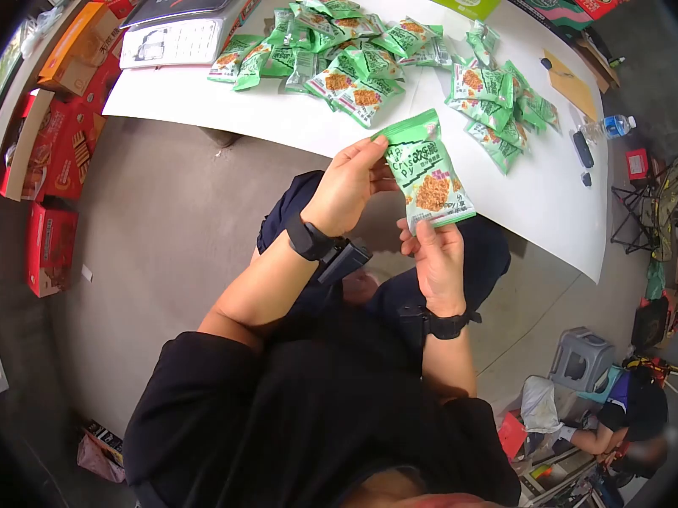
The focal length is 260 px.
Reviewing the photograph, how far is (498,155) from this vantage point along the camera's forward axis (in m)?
0.43

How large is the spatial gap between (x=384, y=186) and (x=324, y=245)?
112mm

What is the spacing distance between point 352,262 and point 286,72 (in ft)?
1.36

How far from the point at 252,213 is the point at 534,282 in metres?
1.24

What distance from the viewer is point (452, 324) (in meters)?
0.31

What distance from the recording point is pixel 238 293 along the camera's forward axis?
0.30m

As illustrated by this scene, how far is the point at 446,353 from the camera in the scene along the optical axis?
32.4 cm

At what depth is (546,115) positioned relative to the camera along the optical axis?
1.402 ft

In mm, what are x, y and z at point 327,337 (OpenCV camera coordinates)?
(-18, 125, 374)

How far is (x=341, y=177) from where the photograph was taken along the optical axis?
0.26 m

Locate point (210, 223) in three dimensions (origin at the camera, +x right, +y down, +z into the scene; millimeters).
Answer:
(-461, -107, 850)

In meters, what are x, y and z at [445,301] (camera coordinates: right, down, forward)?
(0.136, 0.062, 0.311)

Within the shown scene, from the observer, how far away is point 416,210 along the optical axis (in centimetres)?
28.6

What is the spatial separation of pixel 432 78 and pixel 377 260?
589 mm

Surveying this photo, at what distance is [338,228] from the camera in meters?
0.29

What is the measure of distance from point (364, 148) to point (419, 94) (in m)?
0.29

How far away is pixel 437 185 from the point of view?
26.4cm

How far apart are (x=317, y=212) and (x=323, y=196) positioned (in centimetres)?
1.7
